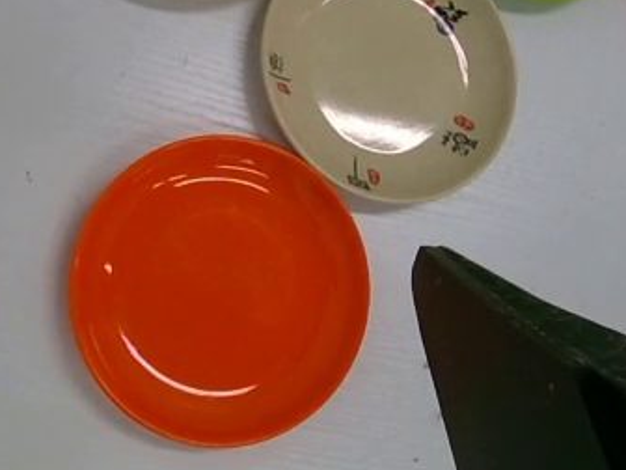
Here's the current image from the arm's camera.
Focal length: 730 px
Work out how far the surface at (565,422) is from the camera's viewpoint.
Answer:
9.4 centimetres
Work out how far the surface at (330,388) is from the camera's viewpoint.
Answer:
36.9 centimetres
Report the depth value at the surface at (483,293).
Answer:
12.0 centimetres
